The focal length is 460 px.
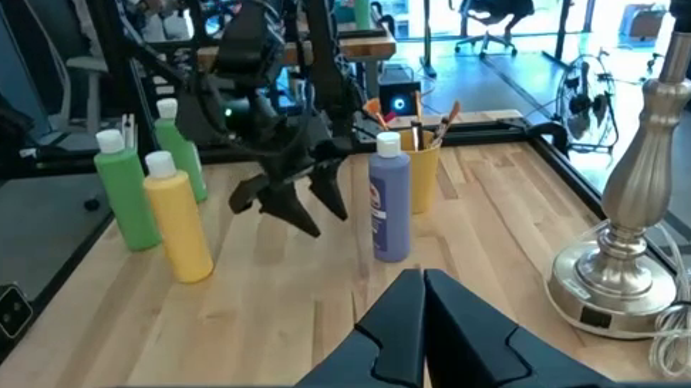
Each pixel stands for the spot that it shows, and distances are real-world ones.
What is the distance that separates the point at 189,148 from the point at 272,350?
37.4 centimetres

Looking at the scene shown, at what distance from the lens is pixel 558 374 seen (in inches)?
2.25

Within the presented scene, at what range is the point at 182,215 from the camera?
1.779ft

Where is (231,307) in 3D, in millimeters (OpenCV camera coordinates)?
(-130, 131, 538)

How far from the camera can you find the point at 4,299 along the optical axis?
509 mm

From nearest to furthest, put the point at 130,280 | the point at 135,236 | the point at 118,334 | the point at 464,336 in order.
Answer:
the point at 464,336 → the point at 118,334 → the point at 130,280 → the point at 135,236

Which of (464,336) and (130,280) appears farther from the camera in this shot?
(130,280)

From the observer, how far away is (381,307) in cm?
8.1

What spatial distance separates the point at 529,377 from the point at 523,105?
11.392ft

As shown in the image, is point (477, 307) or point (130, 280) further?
point (130, 280)

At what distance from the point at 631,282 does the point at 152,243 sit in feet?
1.96

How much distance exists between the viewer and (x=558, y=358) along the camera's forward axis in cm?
6.2

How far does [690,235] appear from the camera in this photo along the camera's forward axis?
6.206 feet

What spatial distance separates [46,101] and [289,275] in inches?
151.49

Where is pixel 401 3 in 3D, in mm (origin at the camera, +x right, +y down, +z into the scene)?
(518, -1726, 4250)

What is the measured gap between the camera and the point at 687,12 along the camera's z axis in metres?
0.33

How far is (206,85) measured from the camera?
1.712ft

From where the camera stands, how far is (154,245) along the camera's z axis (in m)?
0.66

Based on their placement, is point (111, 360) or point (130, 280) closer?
point (111, 360)

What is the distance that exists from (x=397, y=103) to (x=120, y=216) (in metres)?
1.68

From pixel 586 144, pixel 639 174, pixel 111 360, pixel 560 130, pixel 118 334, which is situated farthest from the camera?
pixel 586 144

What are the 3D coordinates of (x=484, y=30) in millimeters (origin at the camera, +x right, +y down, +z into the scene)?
(1344, -1577, 4439)

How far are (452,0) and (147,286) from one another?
419.6 centimetres
